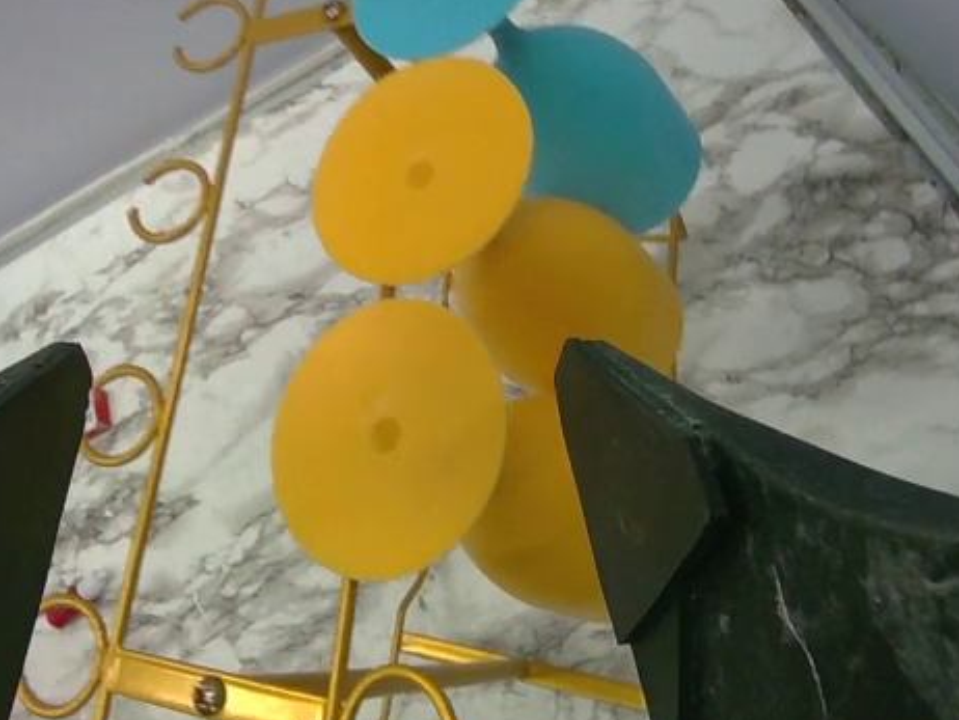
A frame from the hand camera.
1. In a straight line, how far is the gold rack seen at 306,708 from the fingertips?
4.5 in
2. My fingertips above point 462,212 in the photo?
no
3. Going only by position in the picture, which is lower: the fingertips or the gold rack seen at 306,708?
the gold rack seen at 306,708
